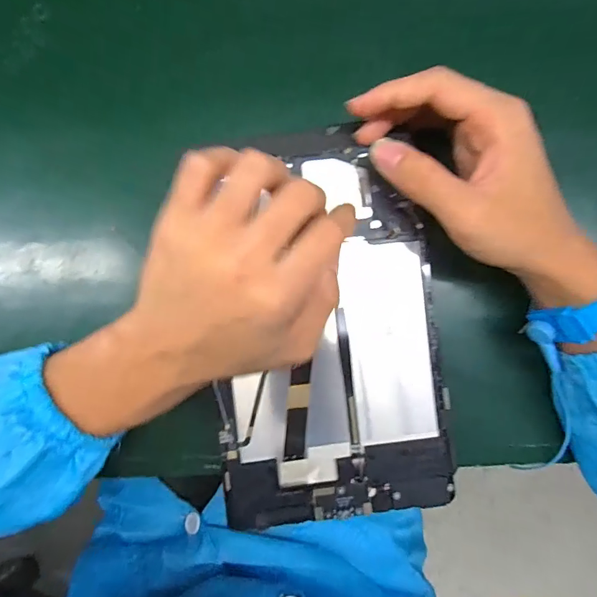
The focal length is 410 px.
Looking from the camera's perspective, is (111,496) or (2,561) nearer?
(111,496)

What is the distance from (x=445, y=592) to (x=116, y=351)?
4.095ft

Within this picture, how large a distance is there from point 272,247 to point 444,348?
0.506 ft

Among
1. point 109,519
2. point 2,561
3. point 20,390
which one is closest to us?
point 20,390

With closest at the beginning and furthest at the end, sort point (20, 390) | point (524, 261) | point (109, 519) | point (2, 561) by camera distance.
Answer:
1. point (20, 390)
2. point (524, 261)
3. point (109, 519)
4. point (2, 561)

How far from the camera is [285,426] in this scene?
0.270 m

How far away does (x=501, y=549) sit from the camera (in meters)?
1.071

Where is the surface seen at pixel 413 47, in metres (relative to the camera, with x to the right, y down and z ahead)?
(0.251, -0.547, 0.903)

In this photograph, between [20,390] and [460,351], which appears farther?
[460,351]

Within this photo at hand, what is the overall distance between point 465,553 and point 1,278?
4.091 feet

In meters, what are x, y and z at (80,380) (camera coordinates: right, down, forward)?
(-0.119, 0.045, 0.221)

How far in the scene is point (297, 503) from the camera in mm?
269

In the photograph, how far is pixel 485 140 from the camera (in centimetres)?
23.3

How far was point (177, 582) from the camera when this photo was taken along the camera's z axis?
385 mm

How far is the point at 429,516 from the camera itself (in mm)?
1134

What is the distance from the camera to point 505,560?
3.493ft

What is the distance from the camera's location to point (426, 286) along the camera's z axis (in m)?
0.278

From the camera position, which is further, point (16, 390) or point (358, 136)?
point (358, 136)

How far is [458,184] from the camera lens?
22.9 cm

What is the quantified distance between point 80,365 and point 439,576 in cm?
122.4

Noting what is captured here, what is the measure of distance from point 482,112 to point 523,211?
0.059 meters

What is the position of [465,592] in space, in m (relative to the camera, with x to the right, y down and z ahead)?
(0.434, 0.764, 1.078)

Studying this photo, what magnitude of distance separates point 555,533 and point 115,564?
1052 mm
